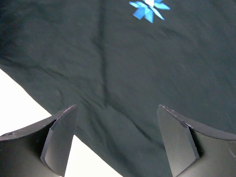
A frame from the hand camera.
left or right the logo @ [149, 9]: right
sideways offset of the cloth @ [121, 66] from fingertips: right 8 mm
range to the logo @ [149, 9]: 227 mm
